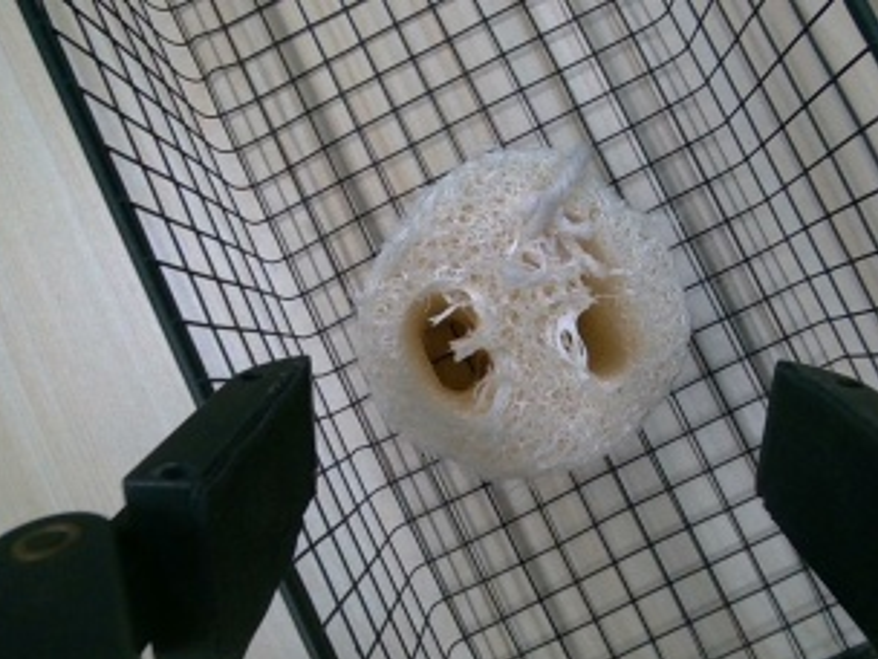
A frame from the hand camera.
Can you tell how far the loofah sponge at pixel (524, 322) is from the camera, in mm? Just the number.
116
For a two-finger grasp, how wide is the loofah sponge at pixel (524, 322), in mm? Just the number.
58
